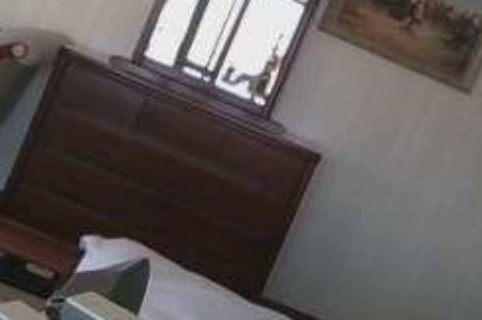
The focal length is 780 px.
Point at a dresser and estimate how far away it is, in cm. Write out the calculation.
Location: (127, 155)
Edges: (30, 125), (285, 233)
Span in the image = sqrt((285 - 30)**2 + (233 - 125)**2) = 277 px
Physical span ~ 114.4 cm
Distance = focal length * physical span / span in the image = 780 * 114.4 / 277 = 322.1 cm
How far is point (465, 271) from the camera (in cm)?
384.6
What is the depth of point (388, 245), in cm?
381.4
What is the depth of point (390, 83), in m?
3.77
